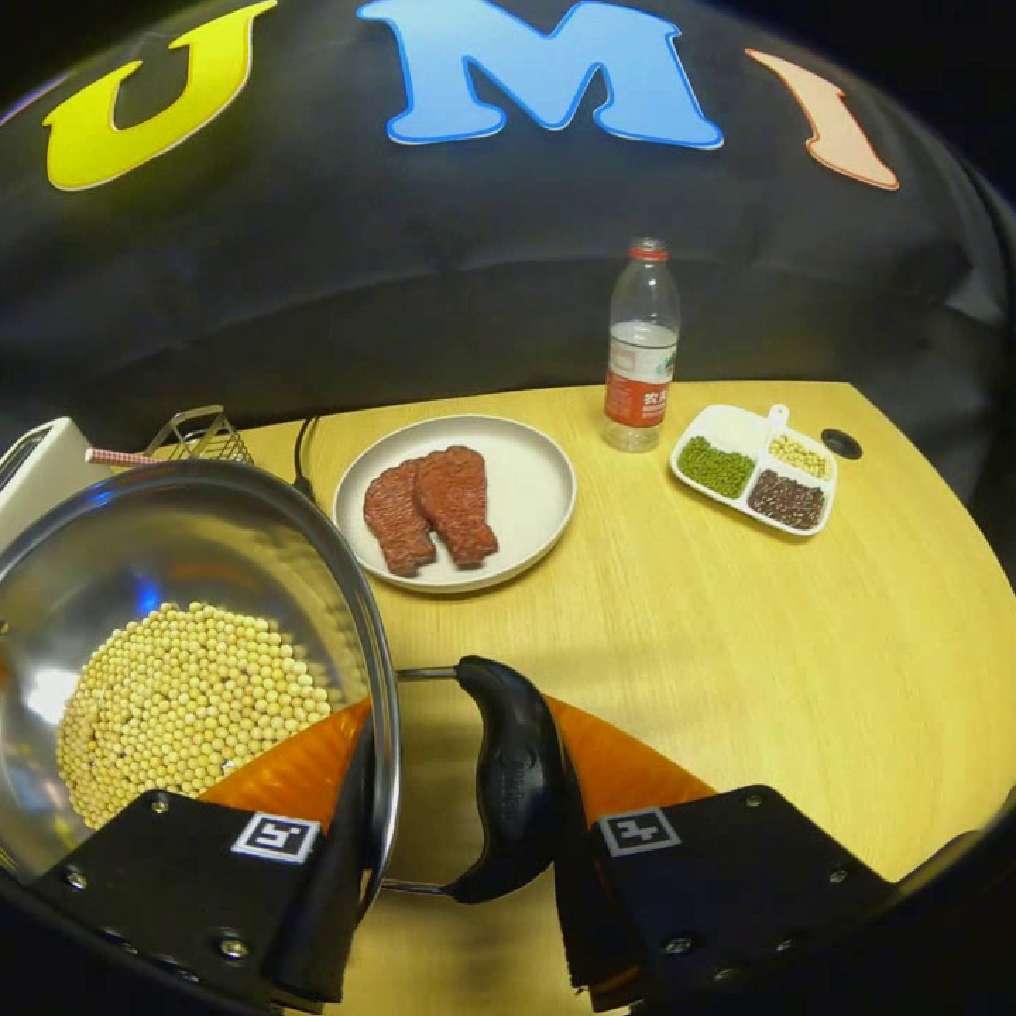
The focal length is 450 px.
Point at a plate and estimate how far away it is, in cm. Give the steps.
Pixel: (531, 474)
Endpoints: (333, 503), (573, 503)
Span in pixels = 573 − 333 = 240 px
Real span ≈ 20.8 cm
Distance = focal length × real span ÷ span in pixels = 450 × 20.8 ÷ 240 = 39.0 cm
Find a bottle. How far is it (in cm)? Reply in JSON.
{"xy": [644, 305], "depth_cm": 31.1}
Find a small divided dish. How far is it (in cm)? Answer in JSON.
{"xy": [724, 425], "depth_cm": 40.0}
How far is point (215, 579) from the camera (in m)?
0.206
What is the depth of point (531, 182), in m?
0.317
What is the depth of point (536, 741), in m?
0.097
